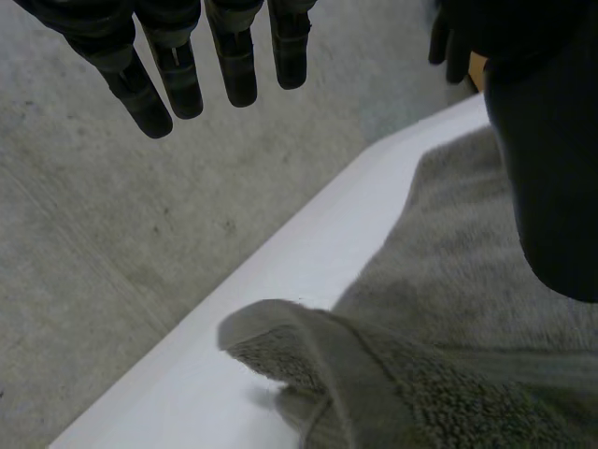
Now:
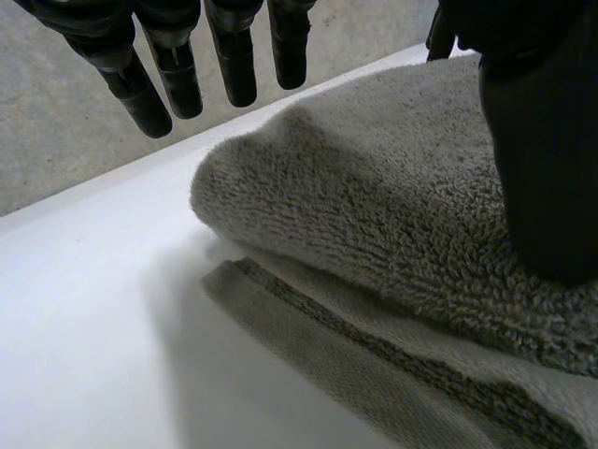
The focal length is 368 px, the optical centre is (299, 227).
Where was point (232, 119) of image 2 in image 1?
[228, 276]
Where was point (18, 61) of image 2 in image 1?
[18, 304]
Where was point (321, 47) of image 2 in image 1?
[288, 181]
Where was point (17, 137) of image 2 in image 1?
[28, 377]
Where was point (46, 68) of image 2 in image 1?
[45, 300]
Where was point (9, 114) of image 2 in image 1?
[17, 357]
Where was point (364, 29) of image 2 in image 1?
[319, 152]
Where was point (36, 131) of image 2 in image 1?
[46, 363]
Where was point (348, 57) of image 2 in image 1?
[315, 180]
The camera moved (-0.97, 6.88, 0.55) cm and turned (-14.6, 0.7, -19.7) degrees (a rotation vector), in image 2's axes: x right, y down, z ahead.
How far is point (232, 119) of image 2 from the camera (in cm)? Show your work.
Match in image 1: (228, 276)
Lens distortion: small
With the camera's turn undone = (228, 276) rotated by (14.6, -0.7, 19.7) degrees = (227, 156)
Disparity in y = 156 - 119 = 37 px
Pixels from centre = 156 - 227 = -71 px
Depth = (focal length × move down - pixels from centre × move ahead) / disparity = (368 × 6.88 - (-71) × 0.55) / 37 = (2531.84 - (-39.05)) / 37 = 2570.89 / 37 = 69.5 cm
